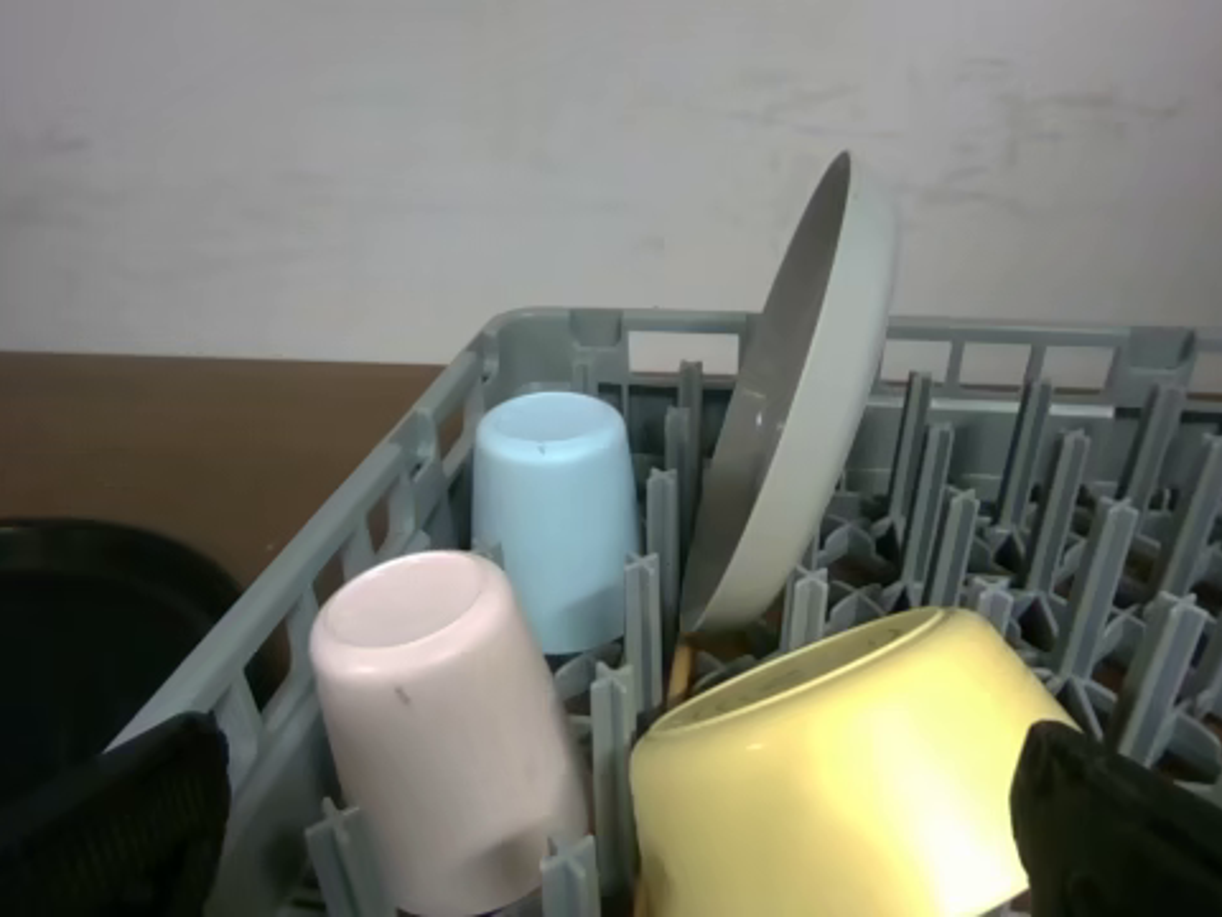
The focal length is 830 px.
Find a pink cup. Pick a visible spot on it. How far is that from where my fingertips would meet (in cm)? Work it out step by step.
Where the fingertips would meet: at (614, 759), depth: about 9.5 cm
Pink cup: at (456, 762), depth: about 21.7 cm
Ahead = object depth - fingertip depth = 21.7 - 9.5 = 12.2 cm
Right of the fingertips: about -4.2 cm
Down from the fingertips: about 4.6 cm
Total distance = sqrt(ahead^2 + right^2 + down^2) = sqrt(12.2^2 + (-4.2)^2 + 4.6^2) = 13.7 cm
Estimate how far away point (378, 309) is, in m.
0.645
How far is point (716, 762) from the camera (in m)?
0.180
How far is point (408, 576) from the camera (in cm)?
23.9
